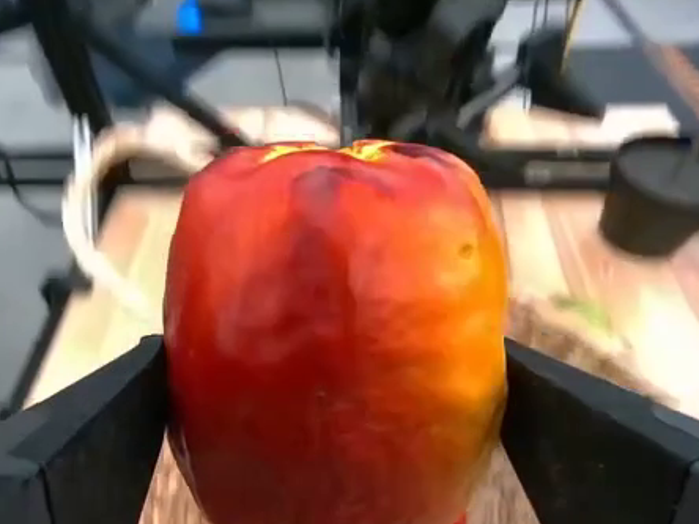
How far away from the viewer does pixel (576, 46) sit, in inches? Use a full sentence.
From the viewpoint of this photo, pixel (576, 46) is 103.0 inches away.
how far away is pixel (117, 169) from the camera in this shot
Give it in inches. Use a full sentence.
Pixel (117, 169) has a depth from the camera of 25.2 inches.
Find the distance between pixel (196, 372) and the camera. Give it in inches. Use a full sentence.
In this image, the depth of pixel (196, 372) is roughly 3.3 inches.
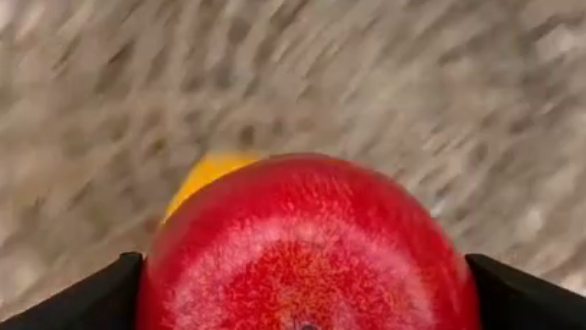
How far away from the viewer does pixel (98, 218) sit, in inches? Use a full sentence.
From the viewpoint of this photo, pixel (98, 218) is 9.5 inches away.
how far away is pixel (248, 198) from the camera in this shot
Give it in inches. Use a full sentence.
Pixel (248, 198) has a depth from the camera of 3.5 inches.
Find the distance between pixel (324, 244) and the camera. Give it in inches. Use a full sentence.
In this image, the depth of pixel (324, 244) is roughly 3.3 inches.
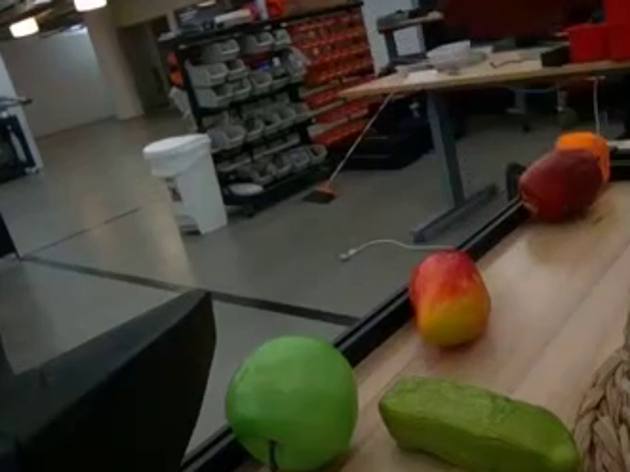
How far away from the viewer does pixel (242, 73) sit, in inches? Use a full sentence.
From the viewpoint of this photo, pixel (242, 73) is 167.3 inches away.
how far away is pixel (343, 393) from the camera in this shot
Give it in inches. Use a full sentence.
Pixel (343, 393) has a depth from the camera of 15.0 inches.
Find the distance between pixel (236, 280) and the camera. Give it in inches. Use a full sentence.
In this image, the depth of pixel (236, 280) is roughly 121.2 inches.
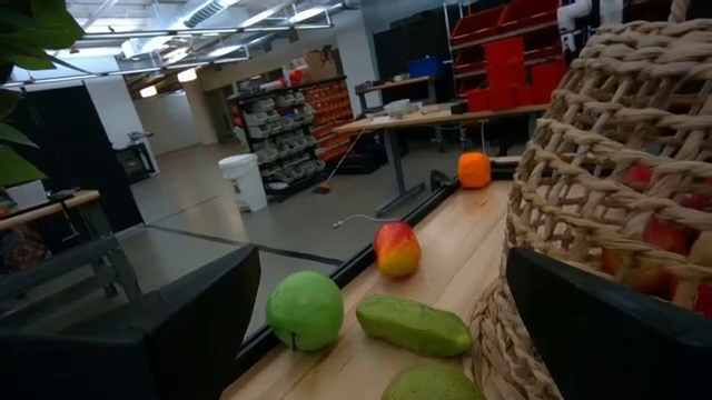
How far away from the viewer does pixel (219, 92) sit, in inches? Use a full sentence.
From the viewpoint of this photo, pixel (219, 92) is 225.7 inches away.
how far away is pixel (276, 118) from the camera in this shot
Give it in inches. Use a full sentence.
Pixel (276, 118) has a depth from the camera of 164.2 inches.
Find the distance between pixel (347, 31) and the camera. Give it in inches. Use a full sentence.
In this image, the depth of pixel (347, 31) is roughly 212.0 inches.
